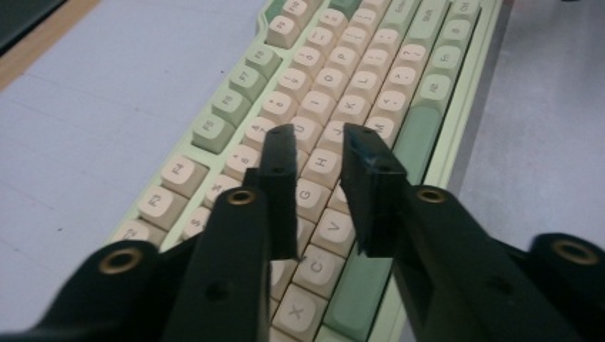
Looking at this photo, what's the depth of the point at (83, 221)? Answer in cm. 19.8 cm
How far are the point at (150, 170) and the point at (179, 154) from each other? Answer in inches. 2.5 in
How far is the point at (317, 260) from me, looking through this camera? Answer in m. 0.131 m
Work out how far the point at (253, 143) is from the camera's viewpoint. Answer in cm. 16.2 cm
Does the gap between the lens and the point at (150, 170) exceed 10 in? no
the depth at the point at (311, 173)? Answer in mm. 151 mm
